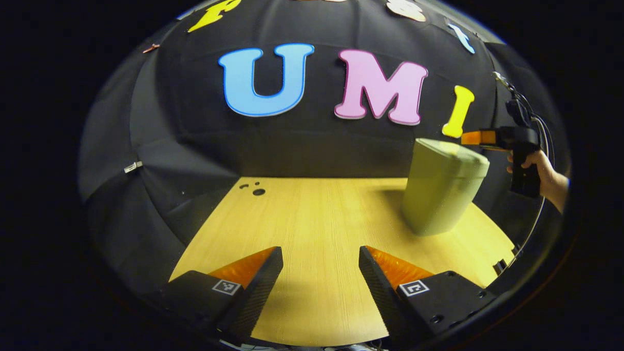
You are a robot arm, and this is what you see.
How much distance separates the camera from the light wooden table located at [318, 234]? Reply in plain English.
The camera is separated from the light wooden table located at [318, 234] by 17.7 in.

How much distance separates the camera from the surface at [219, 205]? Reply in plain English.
The camera is separated from the surface at [219, 205] by 22.4 in.

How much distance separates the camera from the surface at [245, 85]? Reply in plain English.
The camera is separated from the surface at [245, 85] by 18.2 in.

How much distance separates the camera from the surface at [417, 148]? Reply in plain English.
The camera is separated from the surface at [417, 148] by 15.7 in.

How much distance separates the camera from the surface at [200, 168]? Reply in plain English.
The camera is separated from the surface at [200, 168] by 25.3 in.

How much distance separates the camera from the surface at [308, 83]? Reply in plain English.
The camera is separated from the surface at [308, 83] by 18.9 in.

